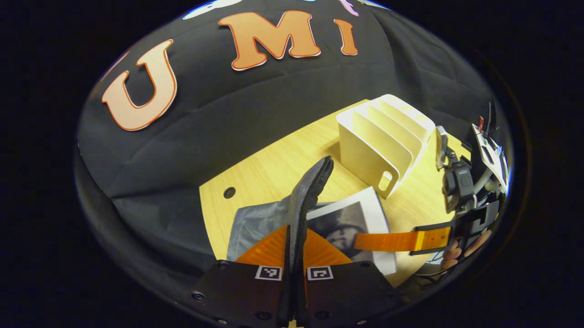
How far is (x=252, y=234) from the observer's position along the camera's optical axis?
0.342 m

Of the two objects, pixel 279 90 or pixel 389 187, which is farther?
pixel 279 90

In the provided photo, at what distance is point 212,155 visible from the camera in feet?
1.721

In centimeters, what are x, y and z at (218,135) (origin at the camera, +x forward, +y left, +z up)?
(48.2, 26.8, 13.2)

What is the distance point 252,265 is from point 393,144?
415mm

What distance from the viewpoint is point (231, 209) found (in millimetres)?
462

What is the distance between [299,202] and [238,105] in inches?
18.09

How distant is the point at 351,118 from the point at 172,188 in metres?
0.794

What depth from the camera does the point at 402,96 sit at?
0.976 m

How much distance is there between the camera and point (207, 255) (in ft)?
1.693

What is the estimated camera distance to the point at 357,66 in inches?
22.29

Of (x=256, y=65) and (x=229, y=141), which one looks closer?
(x=256, y=65)

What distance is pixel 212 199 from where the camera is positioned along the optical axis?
20.31 inches

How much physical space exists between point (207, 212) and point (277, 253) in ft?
1.680

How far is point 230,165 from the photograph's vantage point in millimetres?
609

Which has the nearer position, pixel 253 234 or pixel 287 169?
pixel 253 234

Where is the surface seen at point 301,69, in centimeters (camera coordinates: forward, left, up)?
(45.5, -4.3, 43.4)
